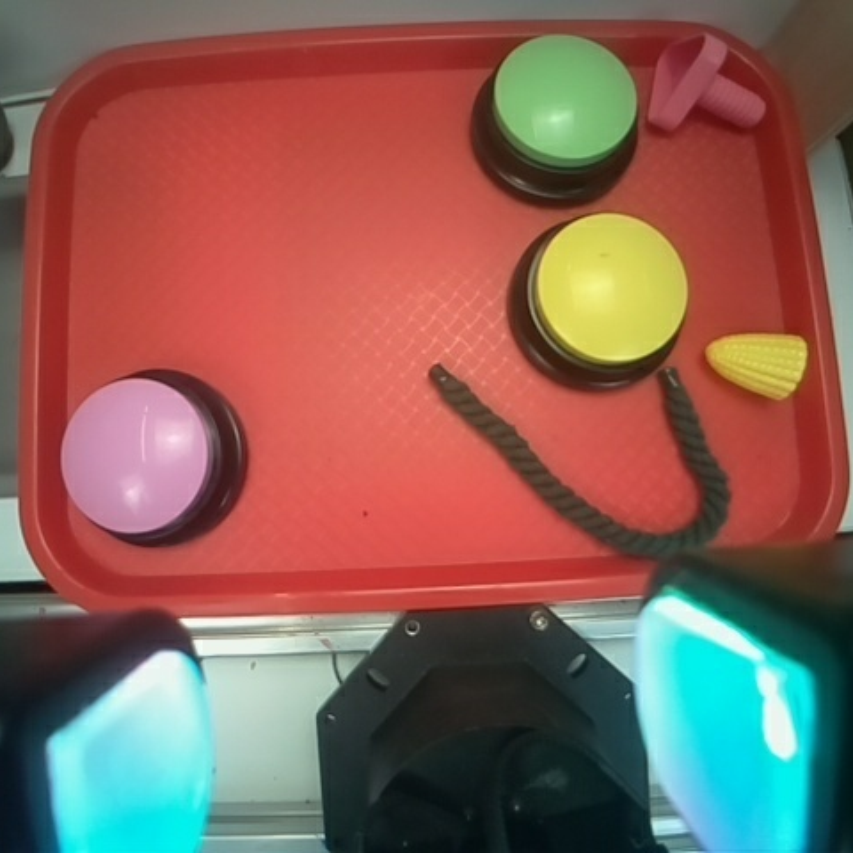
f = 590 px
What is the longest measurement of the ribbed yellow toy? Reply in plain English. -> around 4.5 cm
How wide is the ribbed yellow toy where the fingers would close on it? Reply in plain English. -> 3.0 cm or so.
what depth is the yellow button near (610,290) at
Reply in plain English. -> 26.9 cm.
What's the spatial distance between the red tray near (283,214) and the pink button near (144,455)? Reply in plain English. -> Looks like 14.5 cm.
